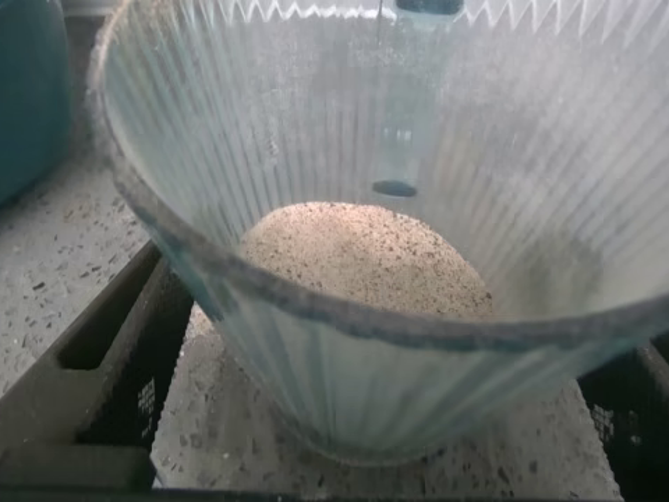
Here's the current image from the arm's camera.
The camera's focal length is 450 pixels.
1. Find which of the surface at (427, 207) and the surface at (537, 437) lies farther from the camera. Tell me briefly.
The more distant is the surface at (427, 207).
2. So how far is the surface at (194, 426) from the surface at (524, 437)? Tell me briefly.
I get 97 mm.
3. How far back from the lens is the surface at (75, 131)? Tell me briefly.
About 201 mm.
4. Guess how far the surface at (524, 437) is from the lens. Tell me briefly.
132 mm from the camera.
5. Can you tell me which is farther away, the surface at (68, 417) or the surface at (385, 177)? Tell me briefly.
Farther: the surface at (385, 177)
